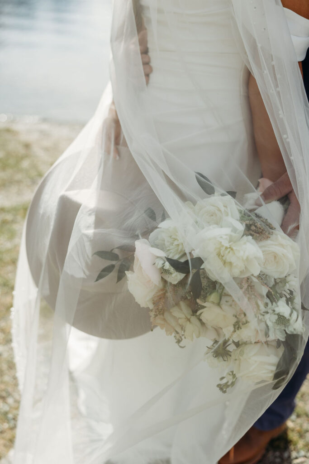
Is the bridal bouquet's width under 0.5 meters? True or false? true
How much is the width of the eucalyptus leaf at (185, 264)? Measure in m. Measured across, the eucalyptus leaf at (185, 264) comes to 0.024 meters.
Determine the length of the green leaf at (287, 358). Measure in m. The length of the green leaf at (287, 358) is about 0.104 meters.
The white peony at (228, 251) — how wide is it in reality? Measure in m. The span of the white peony at (228, 251) from edge to edge is 0.118 meters.
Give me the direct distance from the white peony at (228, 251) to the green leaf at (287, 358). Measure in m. The distance separating the white peony at (228, 251) and the green leaf at (287, 358) is roughly 0.227 meters.
